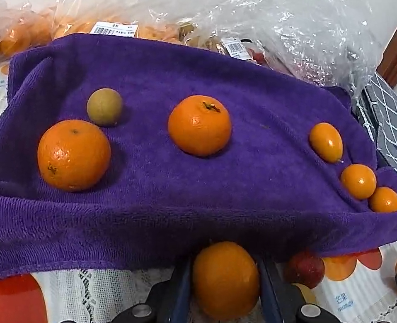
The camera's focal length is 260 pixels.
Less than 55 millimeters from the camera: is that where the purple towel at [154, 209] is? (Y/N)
N
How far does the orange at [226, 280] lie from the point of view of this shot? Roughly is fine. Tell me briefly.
94 millimeters, roughly.
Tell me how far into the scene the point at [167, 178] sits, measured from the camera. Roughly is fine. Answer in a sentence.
The camera is 157 millimeters from the point at [167, 178].
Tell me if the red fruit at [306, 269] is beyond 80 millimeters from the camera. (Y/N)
Y
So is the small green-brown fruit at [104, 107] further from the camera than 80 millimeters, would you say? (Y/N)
Y
